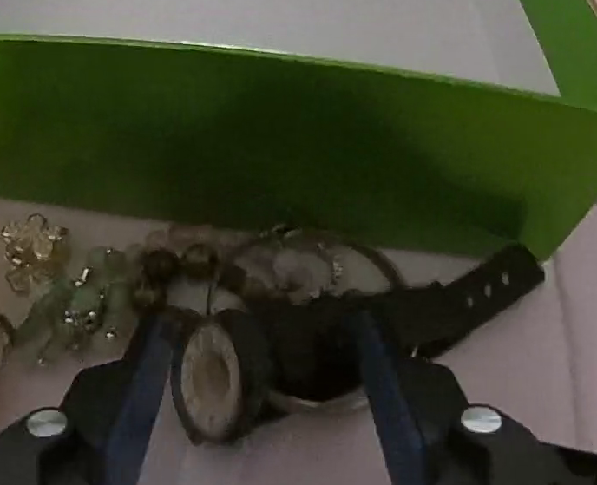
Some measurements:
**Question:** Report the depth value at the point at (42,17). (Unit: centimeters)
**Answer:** Depth: 22.2 centimeters.

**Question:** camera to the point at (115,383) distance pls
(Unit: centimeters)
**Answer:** 9.0 centimeters from the camera.

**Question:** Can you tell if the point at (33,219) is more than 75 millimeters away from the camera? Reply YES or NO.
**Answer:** YES.

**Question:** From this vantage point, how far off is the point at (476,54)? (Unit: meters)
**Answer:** The depth is 0.240 meters.

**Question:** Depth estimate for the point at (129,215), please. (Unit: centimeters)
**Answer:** Approximately 17.1 centimeters.

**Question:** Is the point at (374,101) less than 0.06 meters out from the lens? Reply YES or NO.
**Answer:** NO.

